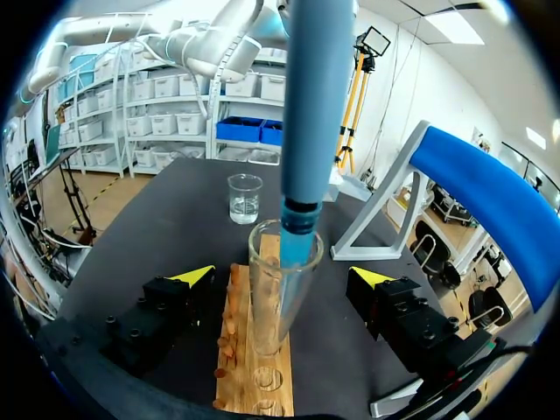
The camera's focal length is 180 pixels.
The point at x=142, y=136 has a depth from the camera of fifty-nine inches.
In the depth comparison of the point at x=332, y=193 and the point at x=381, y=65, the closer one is the point at x=332, y=193.
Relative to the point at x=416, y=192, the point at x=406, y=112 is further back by sixty-seven inches.
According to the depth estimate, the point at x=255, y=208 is fourteen inches from the camera.
